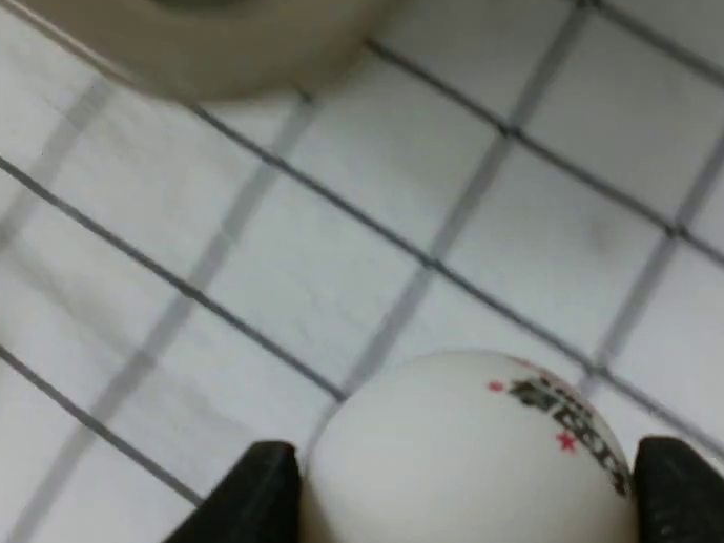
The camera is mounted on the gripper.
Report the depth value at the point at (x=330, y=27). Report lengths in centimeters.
16.1
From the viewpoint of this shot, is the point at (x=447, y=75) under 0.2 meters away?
no
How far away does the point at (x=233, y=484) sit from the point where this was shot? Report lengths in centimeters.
10.4
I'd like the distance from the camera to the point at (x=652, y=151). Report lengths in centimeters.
25.3
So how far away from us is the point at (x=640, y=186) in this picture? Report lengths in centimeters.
25.1
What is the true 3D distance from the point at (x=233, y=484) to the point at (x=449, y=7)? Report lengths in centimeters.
19.2
